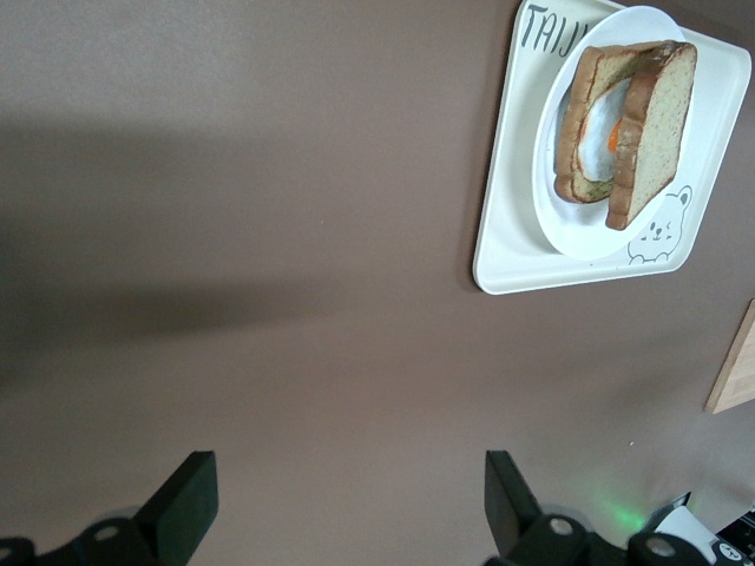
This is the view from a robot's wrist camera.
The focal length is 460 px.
Query: Lining up with the plate @ (577, 231) — what's the left/right and up/down move for the gripper? Use centimeters. Answer in a sentence.
Result: Getting the TCP in line with the plate @ (577, 231) takes 20.9 centimeters to the right and 9.3 centimeters up.
Query: How much further along its pointing direction must the tool tip go to reach the level of the plate @ (577, 231)? Use centimeters. Answer in a sentence.
Result: Ignoring sideways offset, the plate @ (577, 231) is ahead of the fingertips along the tool axis by 30.7 centimeters.
